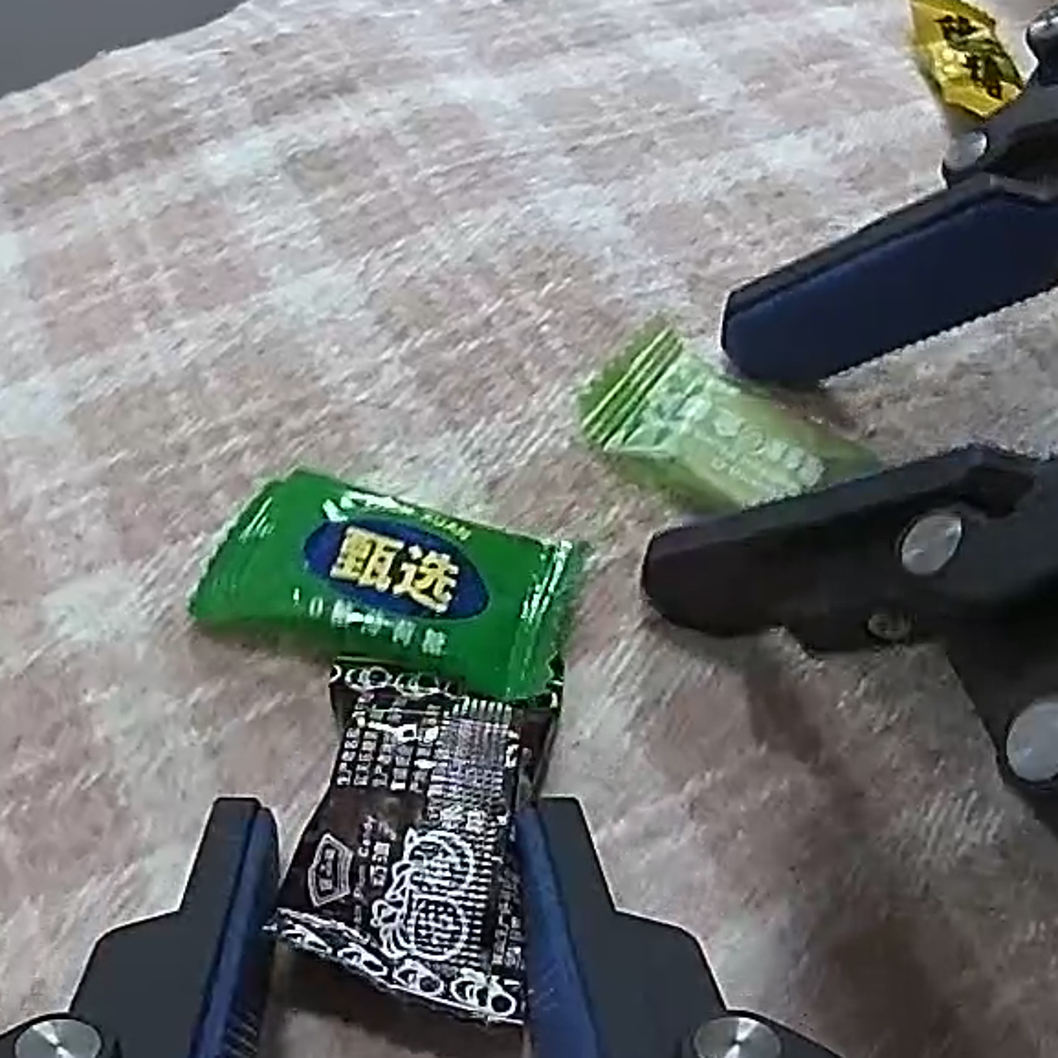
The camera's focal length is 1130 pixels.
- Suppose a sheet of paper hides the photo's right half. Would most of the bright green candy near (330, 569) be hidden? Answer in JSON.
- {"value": "no"}
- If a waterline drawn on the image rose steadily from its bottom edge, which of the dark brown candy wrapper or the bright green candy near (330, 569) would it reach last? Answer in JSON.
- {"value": "the bright green candy"}
